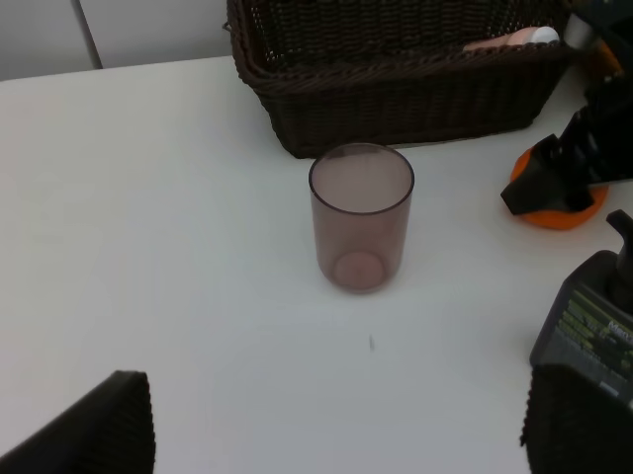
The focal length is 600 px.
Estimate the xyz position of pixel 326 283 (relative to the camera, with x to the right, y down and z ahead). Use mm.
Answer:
(8, 38, 464)

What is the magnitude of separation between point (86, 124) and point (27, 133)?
0.185 feet

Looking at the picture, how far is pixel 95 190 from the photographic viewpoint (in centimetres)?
54.0

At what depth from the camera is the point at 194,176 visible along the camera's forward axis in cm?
54.6

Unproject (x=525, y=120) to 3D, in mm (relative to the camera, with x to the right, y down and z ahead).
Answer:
(193, -105, 559)

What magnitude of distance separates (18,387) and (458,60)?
399mm

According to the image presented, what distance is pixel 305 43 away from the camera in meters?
0.643

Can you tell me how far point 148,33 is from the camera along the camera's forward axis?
68.3 centimetres

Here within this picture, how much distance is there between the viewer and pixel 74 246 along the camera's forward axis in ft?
1.633

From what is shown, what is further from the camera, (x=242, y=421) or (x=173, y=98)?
(x=173, y=98)

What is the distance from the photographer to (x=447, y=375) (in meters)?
0.411

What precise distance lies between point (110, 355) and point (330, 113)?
257mm

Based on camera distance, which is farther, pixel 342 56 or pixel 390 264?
pixel 342 56

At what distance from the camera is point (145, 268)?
48.1cm

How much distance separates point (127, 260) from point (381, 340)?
21.4 centimetres

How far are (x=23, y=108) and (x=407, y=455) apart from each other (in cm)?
50.6

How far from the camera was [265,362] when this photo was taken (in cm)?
42.2

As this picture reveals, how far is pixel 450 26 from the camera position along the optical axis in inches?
25.55

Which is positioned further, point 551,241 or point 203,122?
point 203,122

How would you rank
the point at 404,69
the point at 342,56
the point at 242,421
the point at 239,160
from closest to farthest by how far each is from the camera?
the point at 242,421 → the point at 404,69 → the point at 239,160 → the point at 342,56

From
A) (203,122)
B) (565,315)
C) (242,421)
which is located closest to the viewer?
(565,315)

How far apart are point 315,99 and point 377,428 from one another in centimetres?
25.6

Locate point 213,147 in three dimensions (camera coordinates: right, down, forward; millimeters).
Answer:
(-98, -82, 571)
